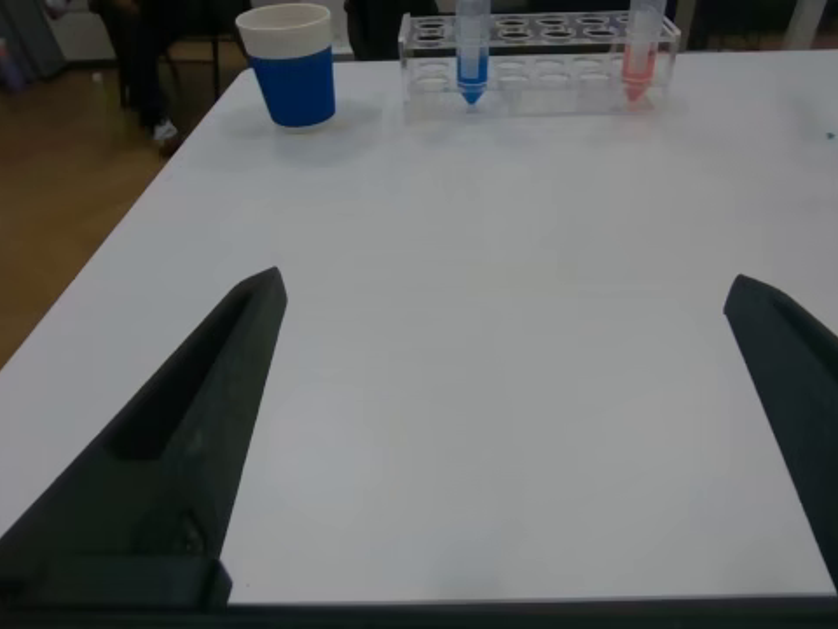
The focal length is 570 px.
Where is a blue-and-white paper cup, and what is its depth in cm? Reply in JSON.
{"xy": [304, 102], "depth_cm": 48.2}
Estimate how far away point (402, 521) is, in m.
0.23
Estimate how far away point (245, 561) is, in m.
0.22
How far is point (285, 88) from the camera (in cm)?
47.0
